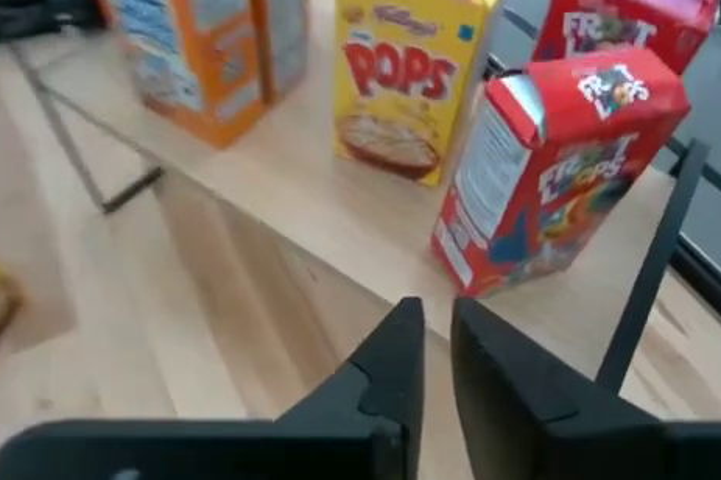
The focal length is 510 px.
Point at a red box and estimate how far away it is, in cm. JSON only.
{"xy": [580, 116], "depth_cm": 18.6}
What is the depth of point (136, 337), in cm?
39.1
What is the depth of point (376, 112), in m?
0.275
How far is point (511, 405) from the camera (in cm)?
6.9
